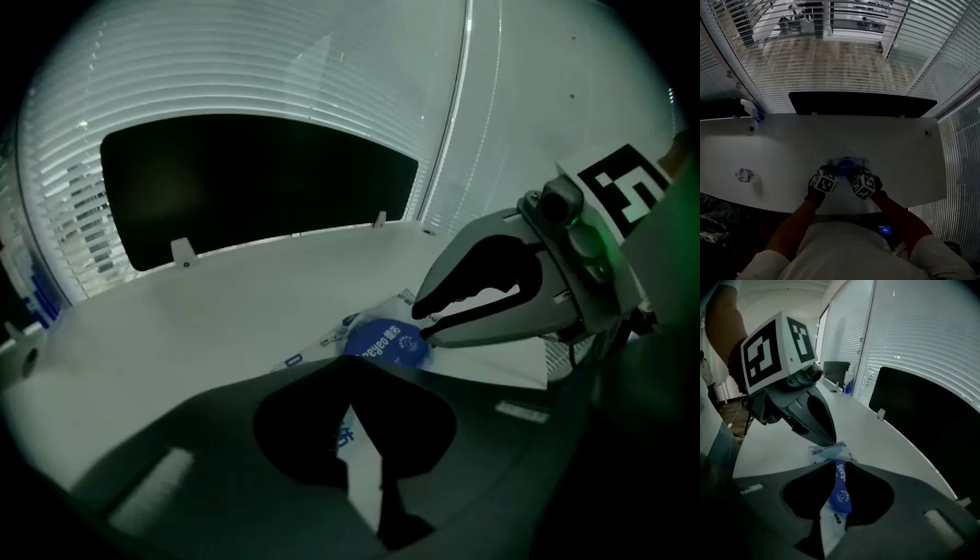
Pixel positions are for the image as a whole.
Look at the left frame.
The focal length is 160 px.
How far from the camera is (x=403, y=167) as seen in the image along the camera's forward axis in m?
0.447

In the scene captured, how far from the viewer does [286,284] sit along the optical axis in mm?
247

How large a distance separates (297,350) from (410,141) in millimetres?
635

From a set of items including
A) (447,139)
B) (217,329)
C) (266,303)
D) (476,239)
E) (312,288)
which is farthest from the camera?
(447,139)

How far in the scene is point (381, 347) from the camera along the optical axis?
0.169 metres

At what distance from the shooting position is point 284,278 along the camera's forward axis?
258 millimetres

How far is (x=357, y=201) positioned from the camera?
0.417 metres

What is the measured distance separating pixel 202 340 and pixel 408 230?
0.592 meters

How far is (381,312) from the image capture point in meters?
0.211

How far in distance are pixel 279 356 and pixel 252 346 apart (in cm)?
3.5

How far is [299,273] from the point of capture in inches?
10.82

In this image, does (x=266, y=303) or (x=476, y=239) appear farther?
(x=266, y=303)

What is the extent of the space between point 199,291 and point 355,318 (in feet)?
0.798

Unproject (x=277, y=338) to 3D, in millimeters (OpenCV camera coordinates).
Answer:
(-85, 72, 177)

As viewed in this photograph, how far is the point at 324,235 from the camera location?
40.0cm

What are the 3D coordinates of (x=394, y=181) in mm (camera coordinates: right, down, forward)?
(140, -300, 462)

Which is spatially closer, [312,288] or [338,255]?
[312,288]

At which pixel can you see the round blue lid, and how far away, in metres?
[385, 343], 0.174 metres
